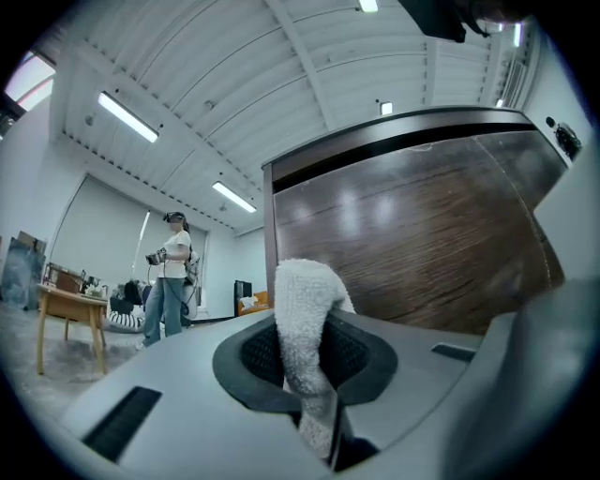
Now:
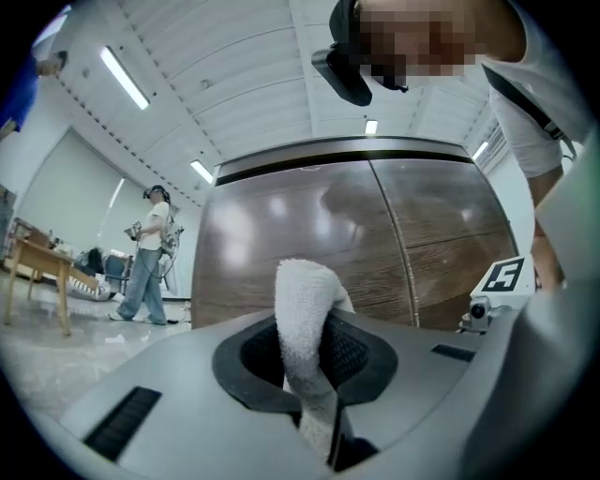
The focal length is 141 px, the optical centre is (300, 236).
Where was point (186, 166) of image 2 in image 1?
[208, 189]
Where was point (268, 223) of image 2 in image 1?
[402, 242]
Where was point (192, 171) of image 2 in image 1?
[215, 192]
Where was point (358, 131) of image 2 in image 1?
[375, 116]
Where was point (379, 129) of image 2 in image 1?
[394, 110]
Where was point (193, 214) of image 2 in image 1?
[224, 234]
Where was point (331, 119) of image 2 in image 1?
[343, 111]
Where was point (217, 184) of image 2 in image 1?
[273, 191]
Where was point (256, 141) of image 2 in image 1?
[272, 150]
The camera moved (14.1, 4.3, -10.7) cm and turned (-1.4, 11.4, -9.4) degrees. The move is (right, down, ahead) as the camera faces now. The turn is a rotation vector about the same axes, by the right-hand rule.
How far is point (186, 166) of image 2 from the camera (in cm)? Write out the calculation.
In image 1: (208, 189)
Lens distortion: too large to triangulate
Depth by eye ≈ 267.0 cm
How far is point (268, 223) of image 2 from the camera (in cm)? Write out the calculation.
In image 1: (402, 242)
Lens distortion: too large to triangulate
Depth by eye ≈ 26.3 cm
